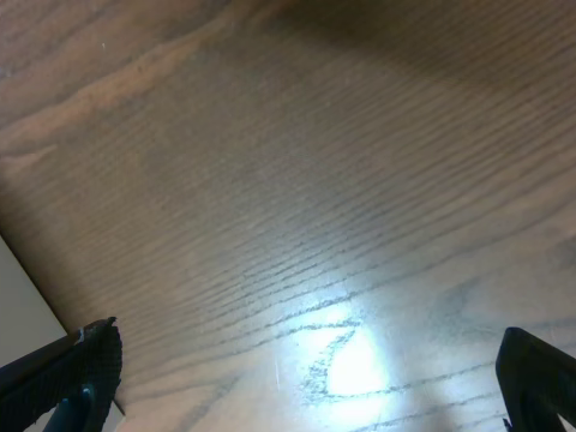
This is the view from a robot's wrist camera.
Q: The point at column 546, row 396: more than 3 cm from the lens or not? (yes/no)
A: yes
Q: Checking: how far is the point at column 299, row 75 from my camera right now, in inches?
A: roughly 8.3 in
